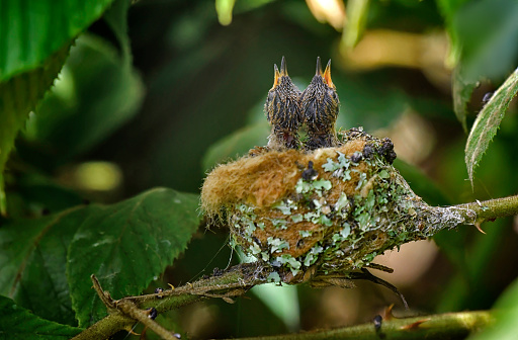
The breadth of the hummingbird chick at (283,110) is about 0.010 m.
